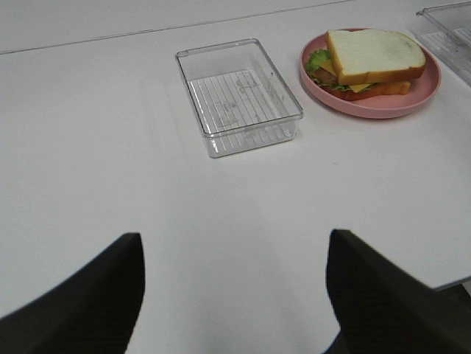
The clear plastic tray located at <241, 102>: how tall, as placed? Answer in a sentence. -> As it sits, the clear plastic tray located at <241, 102> is 0.047 m tall.
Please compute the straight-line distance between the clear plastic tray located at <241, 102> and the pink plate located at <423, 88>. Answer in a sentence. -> Taking depth into account, the clear plastic tray located at <241, 102> and the pink plate located at <423, 88> are 0.275 m apart.
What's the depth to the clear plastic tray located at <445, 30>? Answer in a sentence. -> Seen from the camera, the clear plastic tray located at <445, 30> lies at a depth of 0.599 m.
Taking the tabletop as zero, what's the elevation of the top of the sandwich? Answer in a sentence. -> Measured up from the tabletop, the highest point of the sandwich is at 0.057 m.
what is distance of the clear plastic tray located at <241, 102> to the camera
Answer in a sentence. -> The picture puts the clear plastic tray located at <241, 102> at a depth of 0.552 m.
